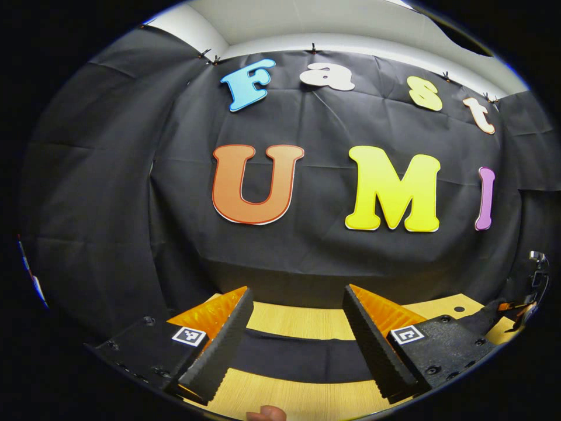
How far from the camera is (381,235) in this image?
1.688 feet

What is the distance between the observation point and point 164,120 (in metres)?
0.658

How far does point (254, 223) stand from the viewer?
0.609 m

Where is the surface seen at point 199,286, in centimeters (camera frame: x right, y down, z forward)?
(-34.6, 35.2, 67.1)

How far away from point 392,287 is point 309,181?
0.510 meters

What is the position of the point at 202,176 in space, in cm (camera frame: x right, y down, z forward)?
(-30.1, -14.5, 66.5)

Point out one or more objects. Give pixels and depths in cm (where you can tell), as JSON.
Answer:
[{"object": "table", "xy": [302, 321], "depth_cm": 51.1}, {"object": "jeans", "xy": [296, 359]}]

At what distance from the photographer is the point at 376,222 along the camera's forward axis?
0.516m

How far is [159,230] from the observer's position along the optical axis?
647 millimetres

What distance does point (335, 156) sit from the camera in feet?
1.883

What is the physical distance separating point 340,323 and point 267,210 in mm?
496

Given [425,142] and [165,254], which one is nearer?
[425,142]

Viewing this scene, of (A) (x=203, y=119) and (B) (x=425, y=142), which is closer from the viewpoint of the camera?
(B) (x=425, y=142)

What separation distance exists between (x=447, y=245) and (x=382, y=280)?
28.9 centimetres

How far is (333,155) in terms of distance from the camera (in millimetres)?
576

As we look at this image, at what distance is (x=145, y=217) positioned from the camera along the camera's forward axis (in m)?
0.616

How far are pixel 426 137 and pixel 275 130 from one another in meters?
0.577
